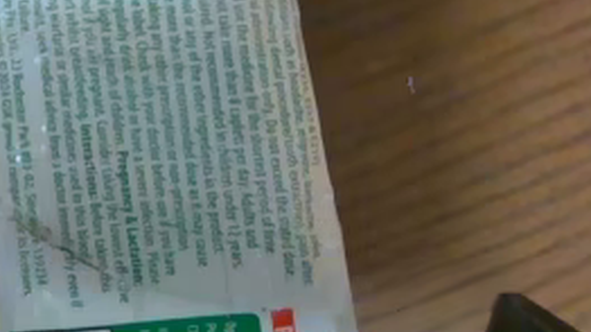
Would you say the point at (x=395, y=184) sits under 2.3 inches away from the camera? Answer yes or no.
no
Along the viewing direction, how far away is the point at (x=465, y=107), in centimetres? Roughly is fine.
Somewhere near 13 centimetres.
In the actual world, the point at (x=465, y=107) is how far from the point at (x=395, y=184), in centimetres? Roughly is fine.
roughly 2 centimetres
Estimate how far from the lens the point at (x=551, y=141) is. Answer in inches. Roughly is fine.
Around 5 inches.
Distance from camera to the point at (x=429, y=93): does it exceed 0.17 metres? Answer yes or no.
no
